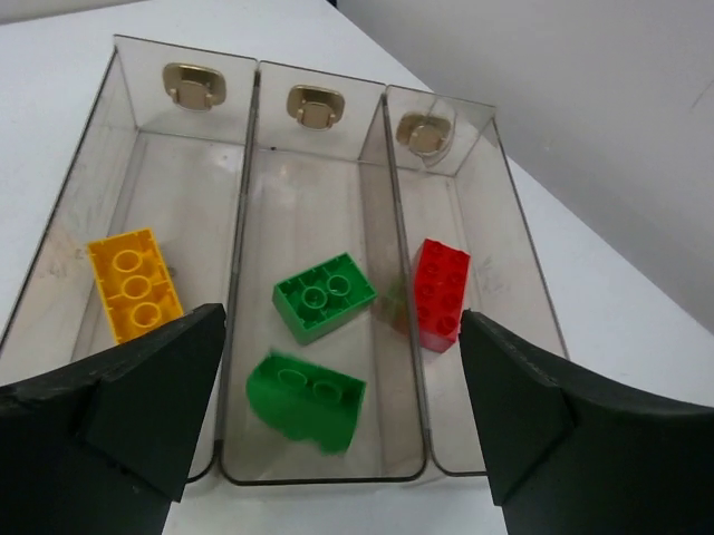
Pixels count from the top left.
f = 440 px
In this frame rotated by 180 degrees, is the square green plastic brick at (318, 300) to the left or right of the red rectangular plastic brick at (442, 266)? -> right
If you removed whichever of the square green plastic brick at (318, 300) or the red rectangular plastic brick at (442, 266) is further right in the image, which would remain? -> the square green plastic brick
